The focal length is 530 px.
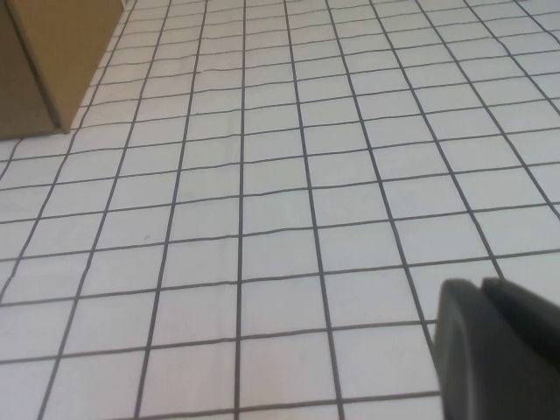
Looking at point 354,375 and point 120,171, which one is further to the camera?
point 120,171

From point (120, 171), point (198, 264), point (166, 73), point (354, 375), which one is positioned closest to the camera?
point (354, 375)

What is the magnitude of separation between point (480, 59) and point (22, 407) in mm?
438

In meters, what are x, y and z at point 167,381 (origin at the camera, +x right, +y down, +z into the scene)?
(-0.052, 0.082, 0.265)

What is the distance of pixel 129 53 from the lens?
569 mm

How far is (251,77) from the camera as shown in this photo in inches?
19.54

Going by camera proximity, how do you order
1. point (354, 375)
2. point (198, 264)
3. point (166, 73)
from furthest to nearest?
point (166, 73), point (198, 264), point (354, 375)

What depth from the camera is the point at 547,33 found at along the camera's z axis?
493 mm

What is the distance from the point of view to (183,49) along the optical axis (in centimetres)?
56.1

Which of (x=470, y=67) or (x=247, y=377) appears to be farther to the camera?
(x=470, y=67)

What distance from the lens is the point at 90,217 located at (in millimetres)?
369

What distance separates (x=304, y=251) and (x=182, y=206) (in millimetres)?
98

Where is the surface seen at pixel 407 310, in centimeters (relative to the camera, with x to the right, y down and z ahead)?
(7.1, 5.0, 28.0)

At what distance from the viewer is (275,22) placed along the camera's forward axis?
0.59 meters

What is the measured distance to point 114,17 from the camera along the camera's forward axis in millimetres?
613

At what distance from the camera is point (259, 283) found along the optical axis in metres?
0.30

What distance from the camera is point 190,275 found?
0.32 metres

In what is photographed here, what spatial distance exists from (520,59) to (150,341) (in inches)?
15.32

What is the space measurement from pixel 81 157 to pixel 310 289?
0.23m

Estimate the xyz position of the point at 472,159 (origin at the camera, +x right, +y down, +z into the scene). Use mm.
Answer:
(137, -39, 367)

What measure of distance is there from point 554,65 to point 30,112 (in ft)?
1.42

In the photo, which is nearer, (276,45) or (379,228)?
(379,228)

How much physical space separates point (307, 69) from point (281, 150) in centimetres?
12.9
